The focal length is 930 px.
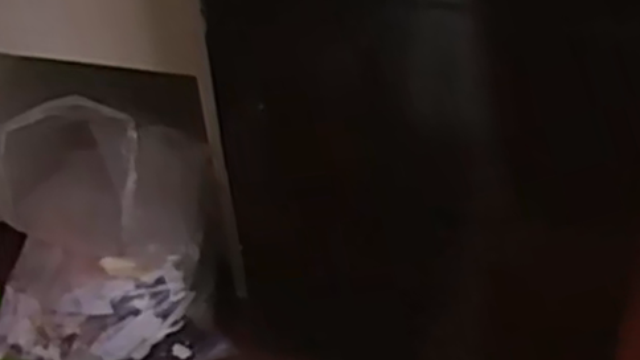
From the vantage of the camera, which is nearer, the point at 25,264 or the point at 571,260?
the point at 571,260

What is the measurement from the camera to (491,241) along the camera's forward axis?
88.3 cm

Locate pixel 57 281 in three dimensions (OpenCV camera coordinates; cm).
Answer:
(-29.5, 11.4, 104.3)

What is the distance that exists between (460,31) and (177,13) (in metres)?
0.382

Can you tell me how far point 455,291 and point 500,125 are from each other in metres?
0.234

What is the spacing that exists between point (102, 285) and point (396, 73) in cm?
46.2

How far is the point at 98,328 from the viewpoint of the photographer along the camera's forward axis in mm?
1027

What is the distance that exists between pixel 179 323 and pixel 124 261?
0.316 feet

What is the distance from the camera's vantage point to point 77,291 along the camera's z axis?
3.367 feet

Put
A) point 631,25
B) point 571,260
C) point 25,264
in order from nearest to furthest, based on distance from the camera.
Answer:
point 631,25 → point 571,260 → point 25,264

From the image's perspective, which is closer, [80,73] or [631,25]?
[631,25]

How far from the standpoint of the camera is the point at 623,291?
2.936 feet

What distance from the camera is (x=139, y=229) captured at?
3.276 feet

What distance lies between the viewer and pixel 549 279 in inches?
35.41

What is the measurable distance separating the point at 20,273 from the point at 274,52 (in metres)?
0.521

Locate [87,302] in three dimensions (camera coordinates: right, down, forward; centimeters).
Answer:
(-25.6, 13.5, 102.5)

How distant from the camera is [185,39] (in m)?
0.972

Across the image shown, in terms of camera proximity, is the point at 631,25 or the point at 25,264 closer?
the point at 631,25

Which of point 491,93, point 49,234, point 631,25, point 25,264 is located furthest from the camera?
point 25,264

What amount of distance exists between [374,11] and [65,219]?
1.533 ft

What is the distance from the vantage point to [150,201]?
1003 millimetres

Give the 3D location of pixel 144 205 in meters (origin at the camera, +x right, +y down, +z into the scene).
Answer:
(-0.188, 0.028, 1.000)

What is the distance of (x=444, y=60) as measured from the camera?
2.300ft
